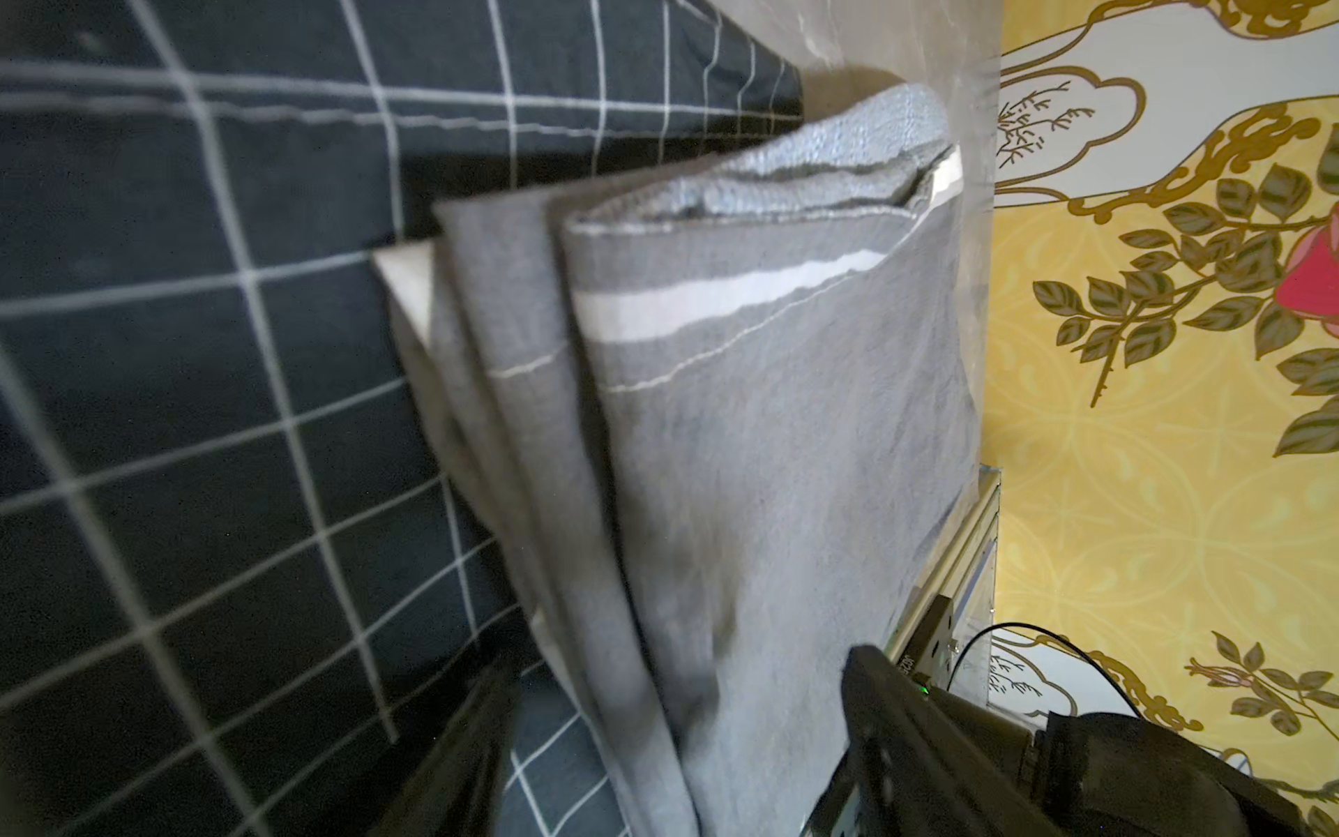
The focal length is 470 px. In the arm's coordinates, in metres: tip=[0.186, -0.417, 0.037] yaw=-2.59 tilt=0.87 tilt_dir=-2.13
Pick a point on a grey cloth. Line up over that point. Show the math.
Grey cloth: pixel (690, 358)
Where the gripper would land: (673, 670)
Error right in the picture: about -0.002 m
Error up in the picture: about 0.059 m
Picture right, in the arm's axes = (cos(yaw), sin(yaw)) = (cos(-2.59), sin(-2.59)) = (-0.852, -0.524)
Picture up, in the arm's axes = (-sin(yaw), cos(yaw)) = (0.524, -0.852)
Move = error right * picture right + error up * picture up = -0.002 * (-0.852, -0.524) + 0.059 * (0.524, -0.852) = (0.033, -0.049) m
New position = tip + move = (0.186, -0.417) + (0.033, -0.049) = (0.219, -0.466) m
Distance to move = sqrt(0.033^2 + (-0.049)^2) = 0.059 m
Lined up before moving (within 0.02 m)? 0.059 >= 0.02, so no
